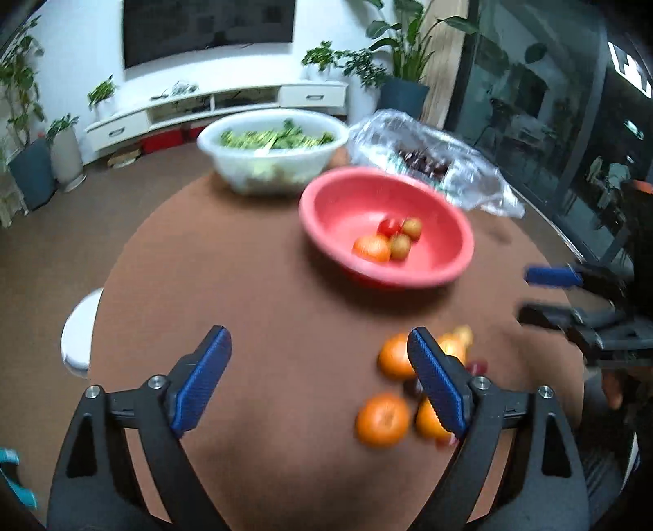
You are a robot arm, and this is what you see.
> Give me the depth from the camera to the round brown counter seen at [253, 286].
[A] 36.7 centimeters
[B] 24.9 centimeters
B
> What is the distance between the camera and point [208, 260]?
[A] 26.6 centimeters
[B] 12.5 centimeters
A
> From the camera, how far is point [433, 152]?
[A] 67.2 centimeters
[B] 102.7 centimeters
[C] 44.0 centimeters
C
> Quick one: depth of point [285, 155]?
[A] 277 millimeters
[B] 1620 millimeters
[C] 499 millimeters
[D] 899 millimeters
A
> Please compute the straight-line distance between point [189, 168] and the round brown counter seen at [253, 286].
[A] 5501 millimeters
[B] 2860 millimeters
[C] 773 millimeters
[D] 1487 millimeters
D
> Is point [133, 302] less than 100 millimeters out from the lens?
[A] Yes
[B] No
B
